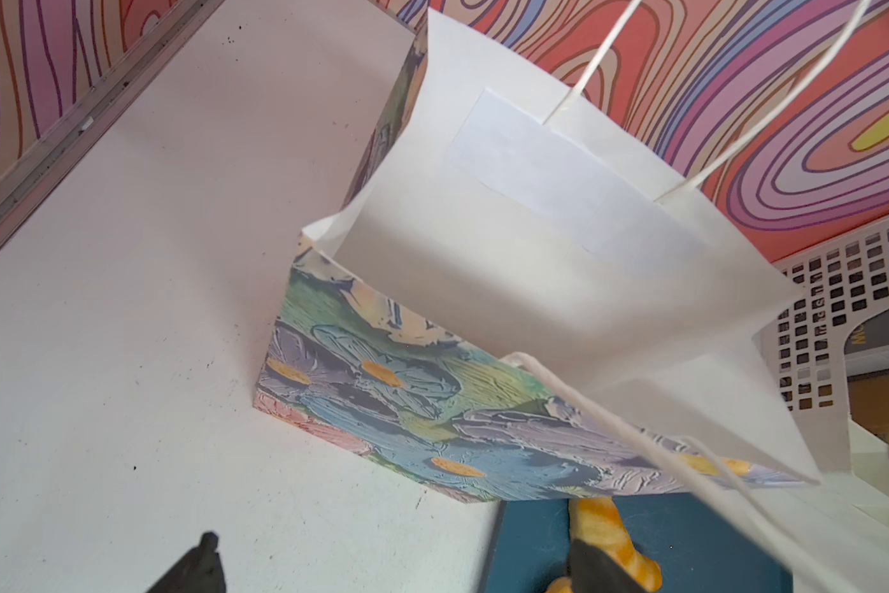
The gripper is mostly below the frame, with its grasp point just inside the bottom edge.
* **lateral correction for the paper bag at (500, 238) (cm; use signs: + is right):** 6
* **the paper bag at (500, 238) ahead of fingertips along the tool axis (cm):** 17
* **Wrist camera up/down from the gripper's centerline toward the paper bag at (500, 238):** up
